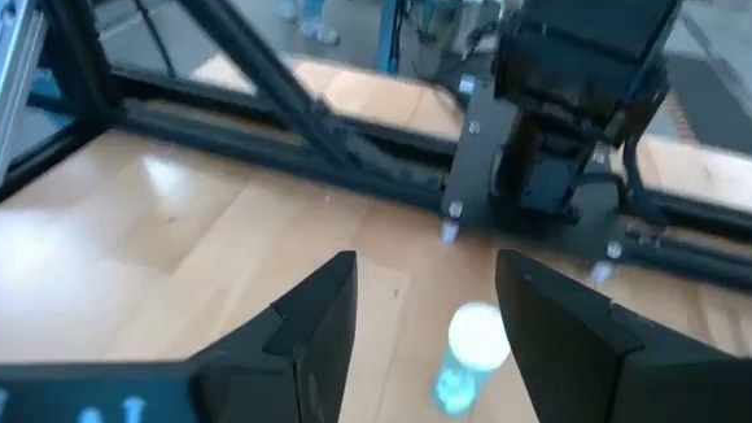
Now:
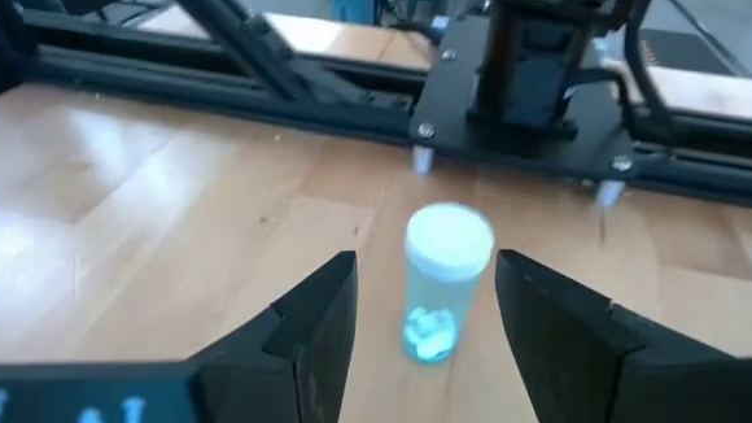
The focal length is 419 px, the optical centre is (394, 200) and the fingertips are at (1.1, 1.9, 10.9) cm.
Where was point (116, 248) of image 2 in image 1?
[205, 299]
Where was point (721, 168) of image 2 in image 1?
[699, 252]
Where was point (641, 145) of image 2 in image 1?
[632, 230]
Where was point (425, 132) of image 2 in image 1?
[456, 212]
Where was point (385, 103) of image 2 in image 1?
[422, 180]
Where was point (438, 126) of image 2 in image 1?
[466, 205]
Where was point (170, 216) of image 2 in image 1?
[245, 272]
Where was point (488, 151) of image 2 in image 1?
[505, 231]
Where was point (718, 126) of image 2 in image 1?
[702, 214]
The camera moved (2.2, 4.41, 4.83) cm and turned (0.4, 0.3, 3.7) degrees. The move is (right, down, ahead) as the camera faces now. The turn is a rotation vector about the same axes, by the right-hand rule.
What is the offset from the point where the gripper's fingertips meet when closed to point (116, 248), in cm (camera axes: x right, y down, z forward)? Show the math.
Match in image 1: (205, 299)
Lens distortion: small
Without the rotation = (205, 299) rotated by (-0.4, -0.3, -3.7) degrees = (209, 314)
Disparity in x = 209 − 116 = 93 px
Pixels from centre = 209 − 394 = -185 px
Depth = (focal length × move right − pixels from centre × move ahead) / disparity = (419 × 2.2 − (-185) × 4.83) / 93 = (921.8 − (-893.55)) / 93 = 1815.35 / 93 = 19.5 cm
Right of the camera ≈ -13.1 cm
Down from the camera ≈ 2.3 cm
Offset = (right, down, depth) − fingertips = (-13.1, 2.3, 19.5) − (1.1, 1.9, 10.9) = (-14.2, 0.4, 8.6) cm
Would the fingertips close on that exact spot? no
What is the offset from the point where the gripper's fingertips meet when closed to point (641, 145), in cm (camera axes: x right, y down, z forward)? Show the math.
Match in image 1: (632, 230)
Lens distortion: small
Without the rotation = (632, 230) rotated by (-0.4, -0.3, -3.7) degrees = (631, 218)
Disparity in y = 218 − 145 = 73 px
Pixels from centre = 218 − 200 = 18 px
Depth = (focal length × move down − pixels from centre × move ahead) / disparity = (419 × 4.41 − 18 × 4.83) / 73 = (1847.79 − 86.94) / 73 = 1760.85 / 73 = 24.1 cm
Right of the camera ≈ 14.4 cm
Down from the camera ≈ -3.2 cm
Offset = (right, down, depth) − fingertips = (14.4, -3.2, 24.1) − (1.1, 1.9, 10.9) = (13.3, -5.1, 13.2) cm
Would the fingertips close on that exact spot? no
